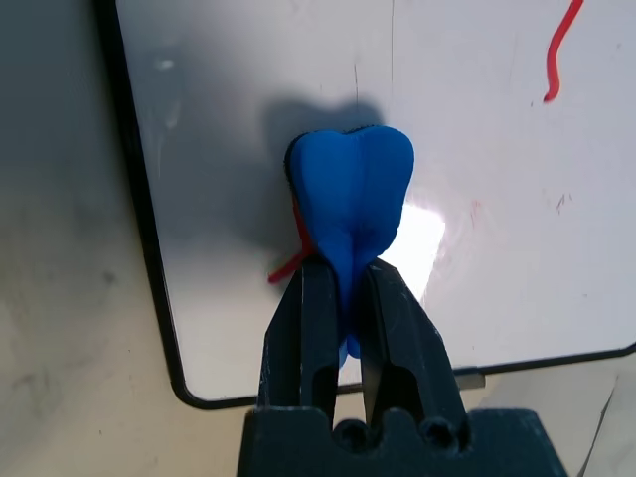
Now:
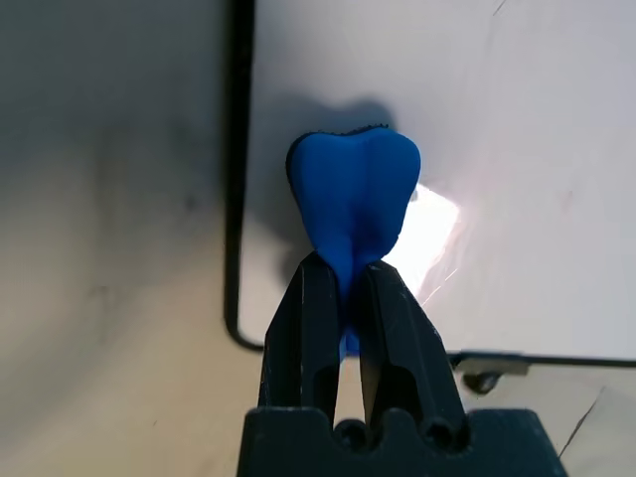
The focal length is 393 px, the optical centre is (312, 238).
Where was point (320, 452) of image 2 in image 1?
on the gripper
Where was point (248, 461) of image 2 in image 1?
on the gripper
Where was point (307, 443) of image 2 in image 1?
on the gripper
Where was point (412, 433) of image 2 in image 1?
on the gripper
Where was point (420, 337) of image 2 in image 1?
on the gripper
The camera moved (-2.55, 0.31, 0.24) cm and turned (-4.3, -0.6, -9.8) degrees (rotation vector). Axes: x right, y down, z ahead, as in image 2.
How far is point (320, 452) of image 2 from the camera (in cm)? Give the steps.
In image 1: it moves with the camera, so can't triangulate
Estimated depth ≈ 5.8 cm
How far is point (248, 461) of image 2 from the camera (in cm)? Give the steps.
In image 1: it moves with the camera, so can't triangulate
Estimated depth ≈ 5.6 cm
